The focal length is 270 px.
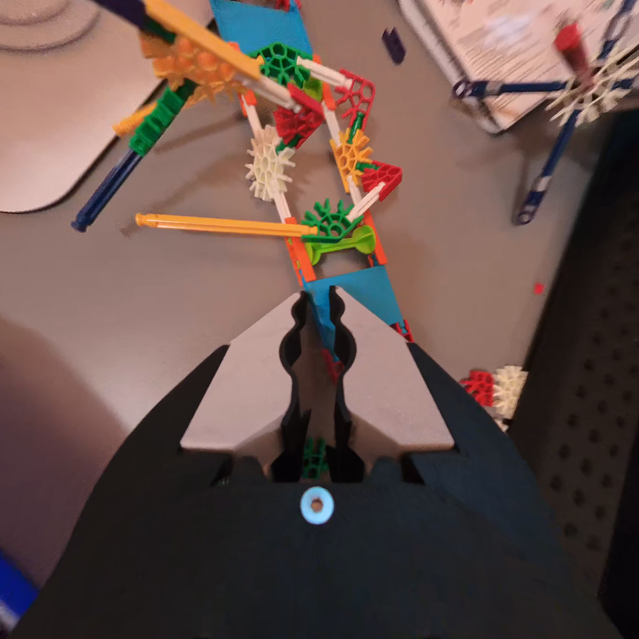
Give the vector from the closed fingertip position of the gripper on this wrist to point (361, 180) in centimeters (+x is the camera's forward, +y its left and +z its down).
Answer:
(1.6, -2.6, -7.1)

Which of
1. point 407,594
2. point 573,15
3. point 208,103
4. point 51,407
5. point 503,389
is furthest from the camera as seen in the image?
point 573,15

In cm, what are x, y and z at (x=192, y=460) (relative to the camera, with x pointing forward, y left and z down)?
(6.0, 2.9, 3.2)

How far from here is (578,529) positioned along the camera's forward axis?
0.568 feet

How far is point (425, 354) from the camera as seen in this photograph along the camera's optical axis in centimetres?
8.9

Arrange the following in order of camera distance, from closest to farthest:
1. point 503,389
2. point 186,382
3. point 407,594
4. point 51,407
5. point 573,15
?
point 407,594 → point 186,382 → point 51,407 → point 503,389 → point 573,15

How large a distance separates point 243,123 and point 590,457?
0.320 meters

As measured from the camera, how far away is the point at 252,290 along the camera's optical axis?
16.3 centimetres

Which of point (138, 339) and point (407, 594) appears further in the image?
point (138, 339)

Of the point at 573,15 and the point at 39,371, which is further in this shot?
the point at 573,15

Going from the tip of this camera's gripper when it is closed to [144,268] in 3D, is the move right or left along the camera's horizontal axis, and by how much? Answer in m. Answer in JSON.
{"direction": "left", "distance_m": 0.098}

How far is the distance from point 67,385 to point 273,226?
13.1 cm

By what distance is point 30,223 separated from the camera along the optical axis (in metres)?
0.139

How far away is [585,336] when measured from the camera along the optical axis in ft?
0.633

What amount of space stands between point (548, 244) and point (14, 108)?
36.4 centimetres

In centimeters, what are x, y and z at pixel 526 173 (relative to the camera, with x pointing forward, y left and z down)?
(22.6, -17.4, -12.3)

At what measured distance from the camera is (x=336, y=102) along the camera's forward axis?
175 millimetres

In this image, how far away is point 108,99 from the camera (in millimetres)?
152

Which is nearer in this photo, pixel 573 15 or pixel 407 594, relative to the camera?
pixel 407 594

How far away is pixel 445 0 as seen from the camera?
202 mm

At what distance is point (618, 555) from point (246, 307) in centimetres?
31.8

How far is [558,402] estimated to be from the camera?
18.1 centimetres

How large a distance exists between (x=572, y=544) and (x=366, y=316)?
0.212 m

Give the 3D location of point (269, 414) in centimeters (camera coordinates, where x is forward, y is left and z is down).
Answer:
(7.0, 1.3, 2.5)

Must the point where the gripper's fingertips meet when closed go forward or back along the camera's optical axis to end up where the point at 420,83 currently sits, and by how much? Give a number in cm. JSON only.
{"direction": "forward", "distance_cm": 5.8}

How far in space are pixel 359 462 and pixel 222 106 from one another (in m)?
0.238

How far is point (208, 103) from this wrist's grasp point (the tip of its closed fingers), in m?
0.140
